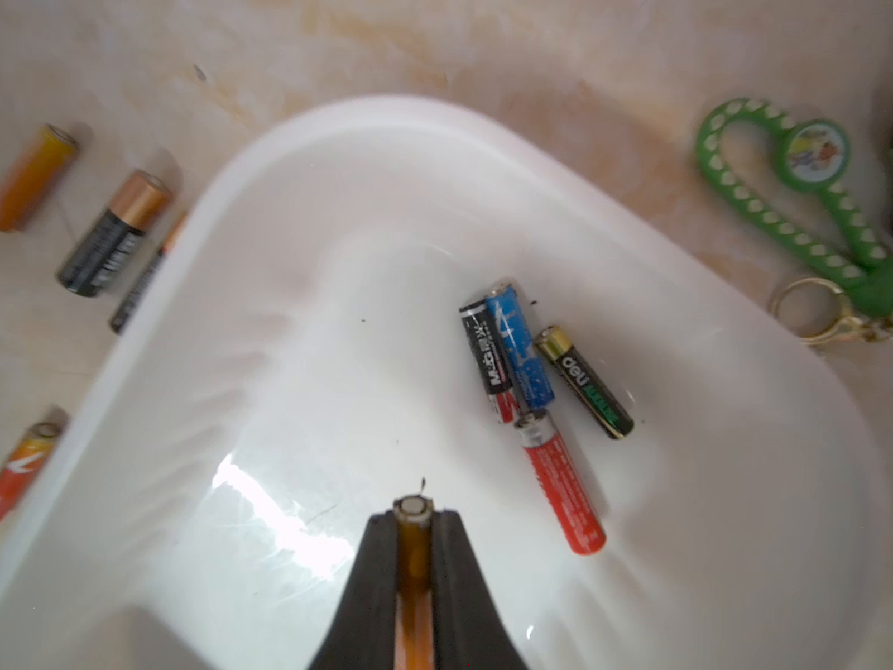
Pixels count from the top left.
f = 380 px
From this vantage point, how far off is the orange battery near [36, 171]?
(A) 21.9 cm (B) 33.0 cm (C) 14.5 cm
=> C
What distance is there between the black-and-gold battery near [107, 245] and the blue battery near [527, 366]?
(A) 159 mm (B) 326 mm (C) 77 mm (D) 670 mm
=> A
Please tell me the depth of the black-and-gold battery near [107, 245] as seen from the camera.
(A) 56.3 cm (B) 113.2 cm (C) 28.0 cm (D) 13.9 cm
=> D
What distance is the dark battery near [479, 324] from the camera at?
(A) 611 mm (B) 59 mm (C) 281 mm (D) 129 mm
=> D
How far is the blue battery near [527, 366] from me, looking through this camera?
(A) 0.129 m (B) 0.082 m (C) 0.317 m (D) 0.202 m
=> A
